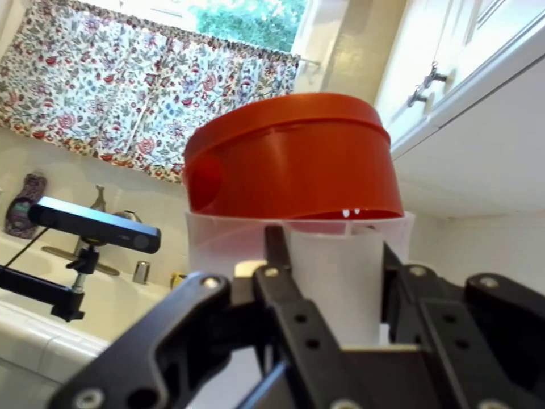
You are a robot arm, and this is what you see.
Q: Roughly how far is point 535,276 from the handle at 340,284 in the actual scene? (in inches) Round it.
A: Approximately 29 in.
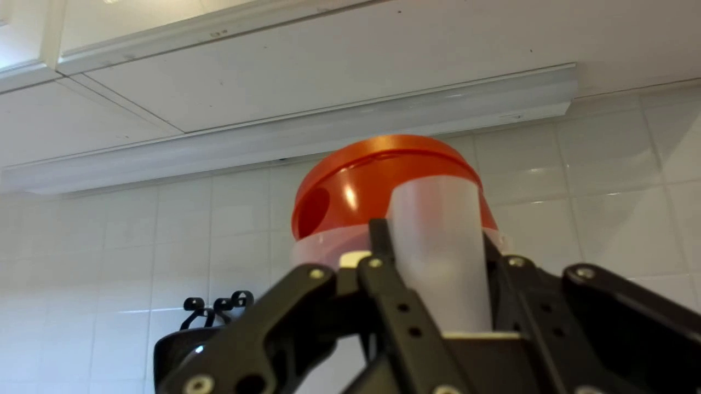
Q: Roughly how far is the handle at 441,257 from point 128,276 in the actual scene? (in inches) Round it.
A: Approximately 28 in.
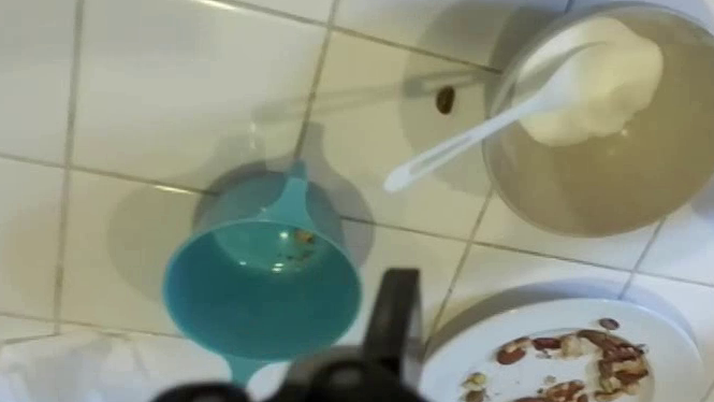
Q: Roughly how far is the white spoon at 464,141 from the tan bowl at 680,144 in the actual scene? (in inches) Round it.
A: Approximately 5 in.
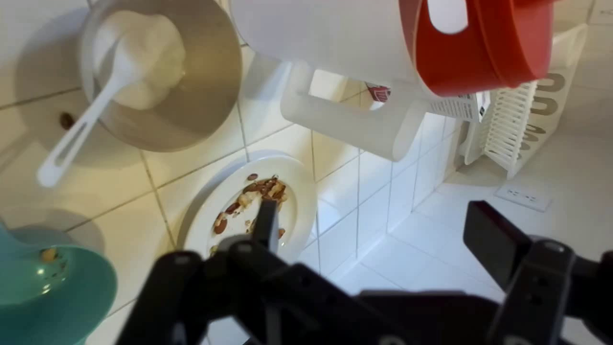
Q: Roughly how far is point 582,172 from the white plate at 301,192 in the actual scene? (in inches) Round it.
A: Approximately 34 in.
